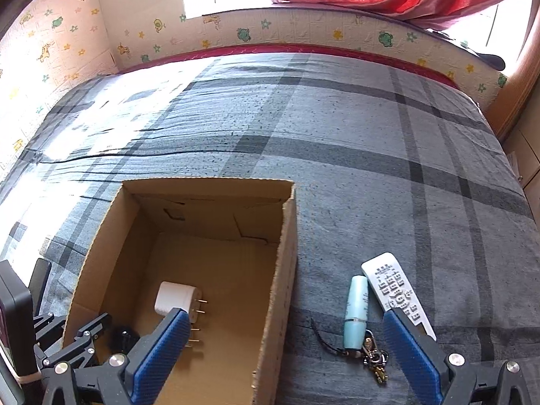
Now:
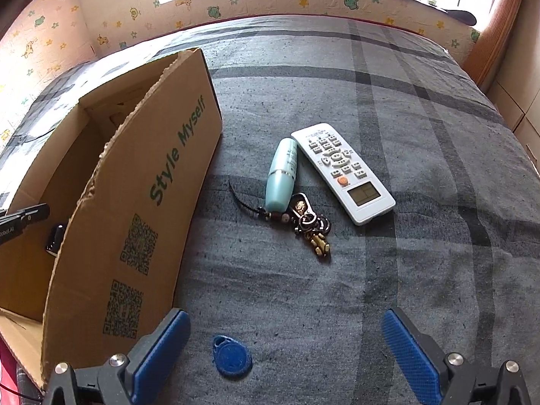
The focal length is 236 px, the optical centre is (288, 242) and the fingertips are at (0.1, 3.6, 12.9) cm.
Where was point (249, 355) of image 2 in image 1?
out of view
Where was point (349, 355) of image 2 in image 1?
out of view
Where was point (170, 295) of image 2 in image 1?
out of view
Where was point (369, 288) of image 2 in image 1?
[408, 402]
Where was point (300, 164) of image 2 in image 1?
[368, 299]
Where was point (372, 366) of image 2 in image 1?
out of view
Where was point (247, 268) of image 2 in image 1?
[330, 395]
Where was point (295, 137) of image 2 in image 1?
[366, 271]
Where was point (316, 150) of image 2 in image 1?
[385, 291]
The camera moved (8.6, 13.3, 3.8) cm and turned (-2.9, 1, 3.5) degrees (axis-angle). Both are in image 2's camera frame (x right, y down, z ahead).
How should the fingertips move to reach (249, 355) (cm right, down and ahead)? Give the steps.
In image 1: out of view, so can't triangulate
Estimated depth ≈ 15.4 cm
Right of the camera ≈ -2.8 cm
Down from the camera ≈ 8.1 cm
Offset = (right, down, depth) − fingertips = (-2.8, 8.1, 15.4) − (0.1, 3.6, 12.9) = (-2.9, 4.5, 2.5) cm
Would the fingertips close on that exact spot? no
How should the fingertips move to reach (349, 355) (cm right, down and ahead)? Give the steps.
In image 1: out of view, so can't triangulate
Estimated depth ≈ 15.5 cm
Right of the camera ≈ 4.5 cm
Down from the camera ≈ 8.3 cm
Offset = (right, down, depth) − fingertips = (4.5, 8.3, 15.5) − (0.1, 3.6, 12.9) = (4.4, 4.7, 2.6) cm
Would the fingertips close on that exact spot? no
